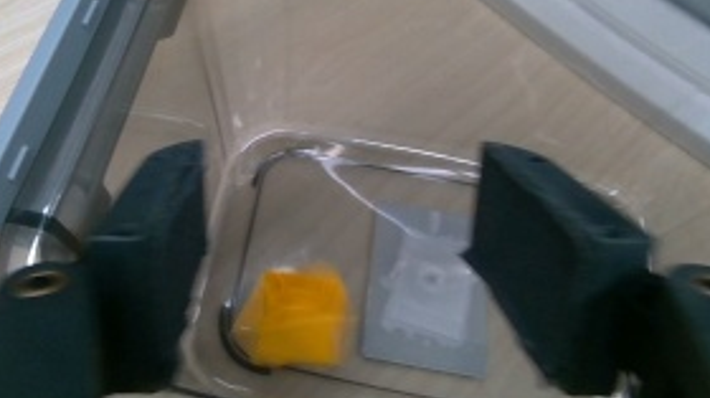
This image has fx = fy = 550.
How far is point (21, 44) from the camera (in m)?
0.299
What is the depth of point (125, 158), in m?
0.152
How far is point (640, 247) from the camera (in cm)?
6.8
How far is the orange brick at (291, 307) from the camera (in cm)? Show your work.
Real size ≈ 3.8 cm
Edge pixels: (291, 269), (291, 366)
Size in pixels = 366 − 269 = 97 px
Depth = focal length × real size / size in pixels = 550 × 3.8 / 97 = 21.5 cm
